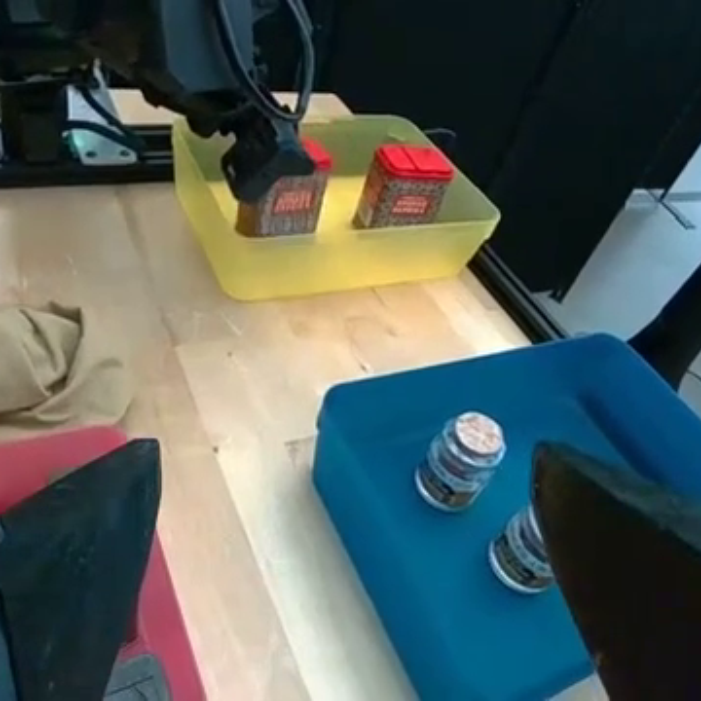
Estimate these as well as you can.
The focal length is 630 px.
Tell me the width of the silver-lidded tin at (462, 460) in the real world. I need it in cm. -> Around 4 centimeters across.
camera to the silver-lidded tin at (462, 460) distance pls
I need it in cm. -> The depth is 37 centimeters.
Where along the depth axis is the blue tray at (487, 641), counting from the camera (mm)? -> 348 millimeters from the camera.
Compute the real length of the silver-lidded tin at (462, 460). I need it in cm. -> Probably 7 centimeters.
